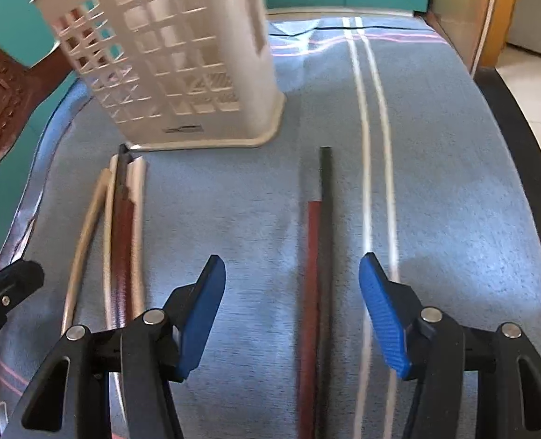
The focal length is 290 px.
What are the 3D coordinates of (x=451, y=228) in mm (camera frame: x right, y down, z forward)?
(91, 7, 125)

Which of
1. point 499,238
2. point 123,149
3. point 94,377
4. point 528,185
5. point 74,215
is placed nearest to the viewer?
point 94,377

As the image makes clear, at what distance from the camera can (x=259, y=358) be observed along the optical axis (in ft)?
0.398

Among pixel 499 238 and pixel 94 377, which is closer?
pixel 94 377

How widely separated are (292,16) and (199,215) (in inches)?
54.03

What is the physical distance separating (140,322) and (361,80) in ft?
0.668

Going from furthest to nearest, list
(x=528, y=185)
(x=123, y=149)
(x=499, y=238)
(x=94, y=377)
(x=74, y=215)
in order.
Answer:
(x=528, y=185), (x=123, y=149), (x=74, y=215), (x=499, y=238), (x=94, y=377)

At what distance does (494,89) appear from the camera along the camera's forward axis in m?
0.716

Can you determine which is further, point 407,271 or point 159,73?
point 159,73

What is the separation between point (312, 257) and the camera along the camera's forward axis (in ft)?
0.456

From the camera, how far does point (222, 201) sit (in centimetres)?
16.9

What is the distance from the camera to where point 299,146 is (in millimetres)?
174

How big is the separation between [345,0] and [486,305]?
4.751 ft

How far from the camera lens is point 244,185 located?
0.170 m

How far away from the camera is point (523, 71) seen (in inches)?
29.66

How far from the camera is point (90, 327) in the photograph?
14.4cm

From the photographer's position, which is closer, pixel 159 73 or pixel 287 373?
pixel 287 373

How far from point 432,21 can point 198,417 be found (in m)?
1.496

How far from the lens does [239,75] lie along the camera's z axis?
142 mm

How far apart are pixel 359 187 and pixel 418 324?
95mm

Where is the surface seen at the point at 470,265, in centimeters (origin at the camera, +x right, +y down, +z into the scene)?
(9.5, 2.5, 11.3)

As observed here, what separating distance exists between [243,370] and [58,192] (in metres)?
0.211

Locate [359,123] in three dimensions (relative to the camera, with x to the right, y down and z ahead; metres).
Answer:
(0.057, -0.061, 0.170)
